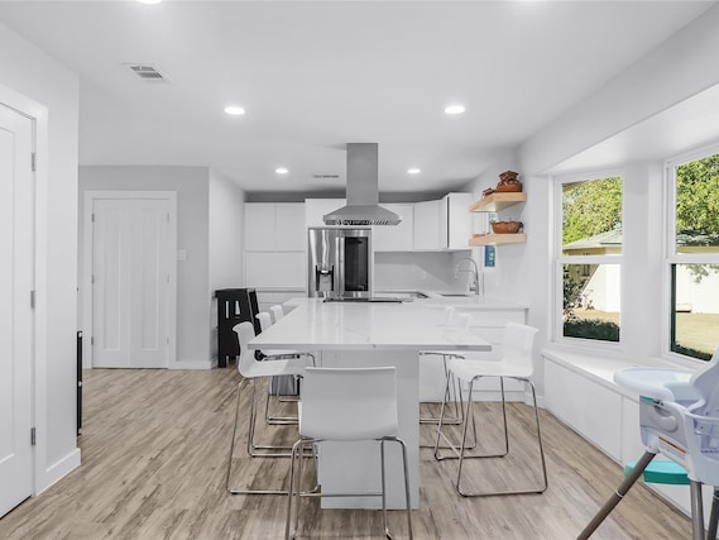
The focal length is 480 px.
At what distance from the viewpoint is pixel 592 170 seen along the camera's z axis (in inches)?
163

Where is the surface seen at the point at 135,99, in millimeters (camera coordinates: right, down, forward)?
(-1642, -1252, 3504)

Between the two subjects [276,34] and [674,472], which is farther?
[276,34]

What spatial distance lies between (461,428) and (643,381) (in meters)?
2.33

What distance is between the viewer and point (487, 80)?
10.3 feet

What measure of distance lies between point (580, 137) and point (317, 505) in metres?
3.05

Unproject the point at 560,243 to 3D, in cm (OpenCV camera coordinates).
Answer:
(186, -25, 448)

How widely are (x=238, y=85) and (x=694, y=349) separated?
3.57 m

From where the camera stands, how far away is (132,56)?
2.78 meters

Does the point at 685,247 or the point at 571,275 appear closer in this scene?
the point at 685,247

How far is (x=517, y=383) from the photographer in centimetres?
472

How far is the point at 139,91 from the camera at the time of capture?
3.35 metres

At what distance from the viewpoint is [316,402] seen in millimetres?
1986

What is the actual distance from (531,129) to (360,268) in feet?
10.9

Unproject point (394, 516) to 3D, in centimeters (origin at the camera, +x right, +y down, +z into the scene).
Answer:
(18, 126, 245)

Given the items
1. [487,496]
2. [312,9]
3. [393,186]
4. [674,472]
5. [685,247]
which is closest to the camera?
[674,472]

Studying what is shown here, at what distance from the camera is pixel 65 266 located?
2.92m

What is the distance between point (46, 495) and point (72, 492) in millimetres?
131

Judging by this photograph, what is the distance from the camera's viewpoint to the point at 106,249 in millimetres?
5865

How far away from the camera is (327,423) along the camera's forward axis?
199 centimetres

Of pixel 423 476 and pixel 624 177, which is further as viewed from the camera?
pixel 624 177

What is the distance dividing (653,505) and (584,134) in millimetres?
2404

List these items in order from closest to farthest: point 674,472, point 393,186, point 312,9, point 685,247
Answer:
point 674,472 → point 312,9 → point 685,247 → point 393,186
